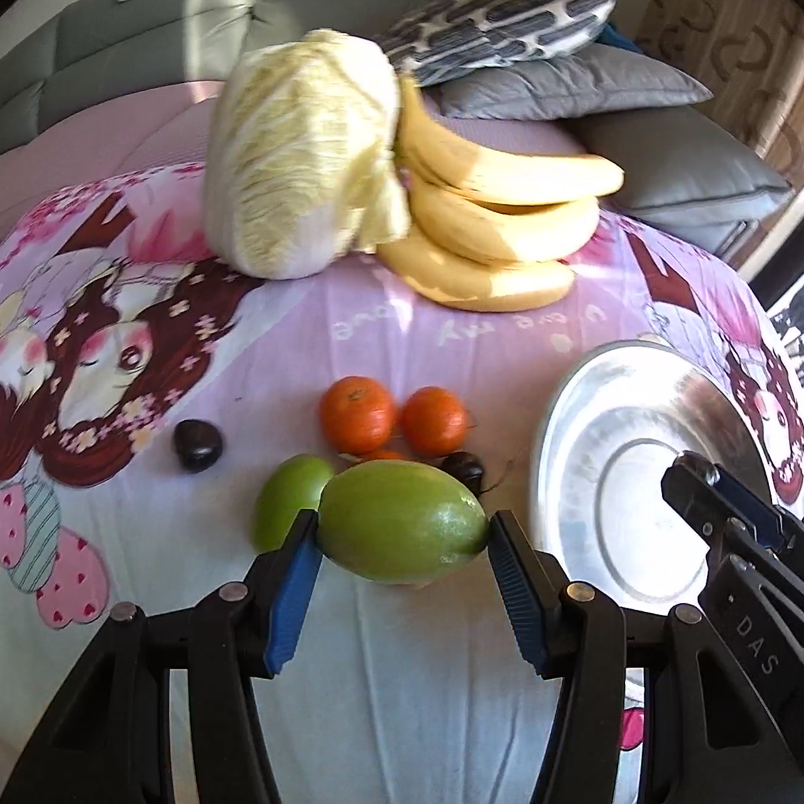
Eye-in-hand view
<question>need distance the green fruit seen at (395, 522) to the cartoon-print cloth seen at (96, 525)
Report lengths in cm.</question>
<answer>About 19.0 centimetres</answer>
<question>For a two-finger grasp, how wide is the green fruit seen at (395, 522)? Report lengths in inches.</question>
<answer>About 1.9 inches</answer>
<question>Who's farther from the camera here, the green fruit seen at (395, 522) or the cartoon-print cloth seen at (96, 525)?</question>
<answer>The cartoon-print cloth</answer>
